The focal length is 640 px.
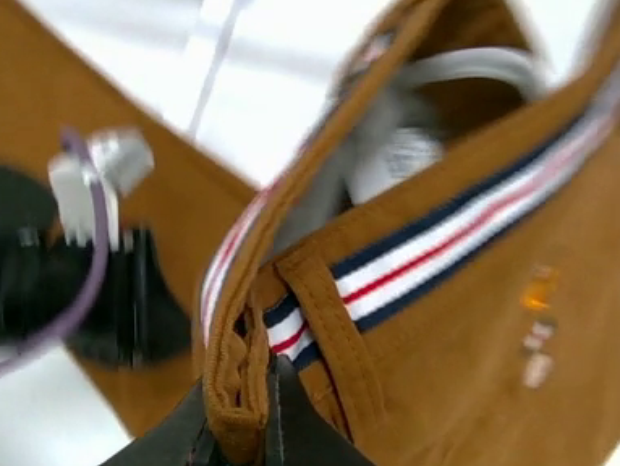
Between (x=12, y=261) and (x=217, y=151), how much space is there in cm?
29.1

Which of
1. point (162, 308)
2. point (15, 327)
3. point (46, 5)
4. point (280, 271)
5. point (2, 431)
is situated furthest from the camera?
point (46, 5)

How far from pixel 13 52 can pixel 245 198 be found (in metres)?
0.351

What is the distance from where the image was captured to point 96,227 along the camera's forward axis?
0.407 metres

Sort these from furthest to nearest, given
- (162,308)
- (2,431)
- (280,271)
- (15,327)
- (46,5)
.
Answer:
(46,5), (2,431), (162,308), (15,327), (280,271)

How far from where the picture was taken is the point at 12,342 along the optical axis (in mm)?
359

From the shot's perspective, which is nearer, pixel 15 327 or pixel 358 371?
pixel 358 371

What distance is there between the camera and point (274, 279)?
5.54 inches

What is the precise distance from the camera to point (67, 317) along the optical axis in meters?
0.383

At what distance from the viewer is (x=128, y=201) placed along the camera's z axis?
0.571 meters

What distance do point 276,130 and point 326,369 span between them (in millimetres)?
458

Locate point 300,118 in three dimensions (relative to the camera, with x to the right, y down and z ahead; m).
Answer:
(-0.009, -0.101, 0.582)

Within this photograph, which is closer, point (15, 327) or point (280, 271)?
point (280, 271)

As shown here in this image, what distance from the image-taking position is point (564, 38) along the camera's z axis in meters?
0.547

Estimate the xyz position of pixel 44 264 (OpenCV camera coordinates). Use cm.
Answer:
(-14.3, 1.7, 33.7)

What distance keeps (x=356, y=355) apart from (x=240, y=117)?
0.476 m

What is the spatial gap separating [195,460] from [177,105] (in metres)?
0.559

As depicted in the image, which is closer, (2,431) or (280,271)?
(280,271)

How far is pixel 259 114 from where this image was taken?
0.595 meters

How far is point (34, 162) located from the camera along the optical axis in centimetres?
64.0

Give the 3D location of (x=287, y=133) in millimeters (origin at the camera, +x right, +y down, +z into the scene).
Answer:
(-21, -88, 581)

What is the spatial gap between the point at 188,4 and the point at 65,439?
1.439ft

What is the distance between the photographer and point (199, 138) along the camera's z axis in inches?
23.66
